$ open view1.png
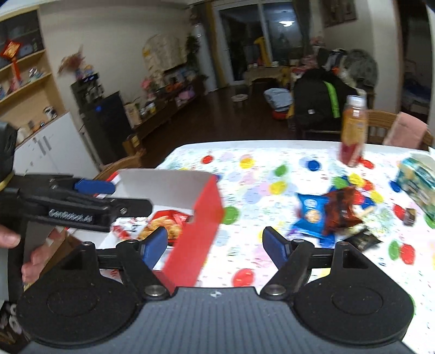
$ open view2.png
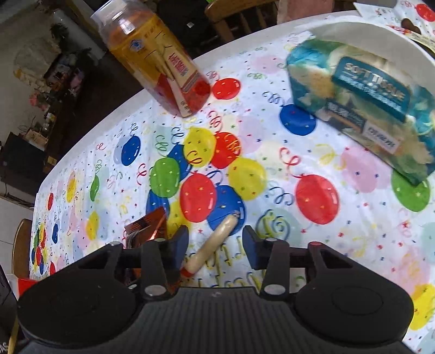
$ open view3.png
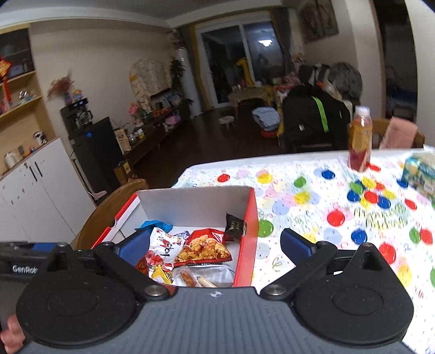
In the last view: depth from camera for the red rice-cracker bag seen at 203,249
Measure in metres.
I'd estimate 0.33 meters.
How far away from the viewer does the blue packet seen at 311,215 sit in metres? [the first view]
Approximately 0.34 meters.
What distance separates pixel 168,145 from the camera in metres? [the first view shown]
It's 2.54 meters away.
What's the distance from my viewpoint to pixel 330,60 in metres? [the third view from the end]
About 2.19 meters.
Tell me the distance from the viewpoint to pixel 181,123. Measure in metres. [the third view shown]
Close to 4.33 meters.
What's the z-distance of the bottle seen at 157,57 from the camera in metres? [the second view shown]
Looks like 0.18 meters.
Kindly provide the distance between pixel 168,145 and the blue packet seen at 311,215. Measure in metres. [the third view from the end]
It comes to 2.39 meters.
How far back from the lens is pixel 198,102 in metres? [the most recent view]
4.68 meters from the camera.
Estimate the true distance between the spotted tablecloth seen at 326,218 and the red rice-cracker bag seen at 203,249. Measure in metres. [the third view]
Looks like 0.27 meters.
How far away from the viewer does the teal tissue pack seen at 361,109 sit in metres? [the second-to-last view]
I'd estimate 0.12 meters.
